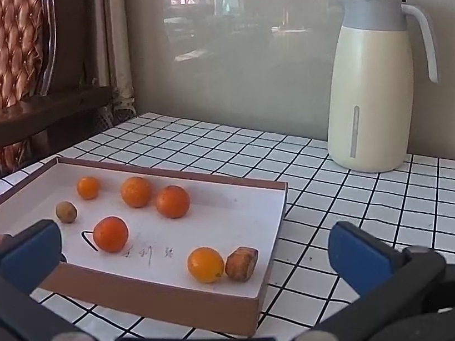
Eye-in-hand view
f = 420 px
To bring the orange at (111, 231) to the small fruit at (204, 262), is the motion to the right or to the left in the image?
Right

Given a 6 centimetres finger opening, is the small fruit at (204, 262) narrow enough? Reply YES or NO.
YES

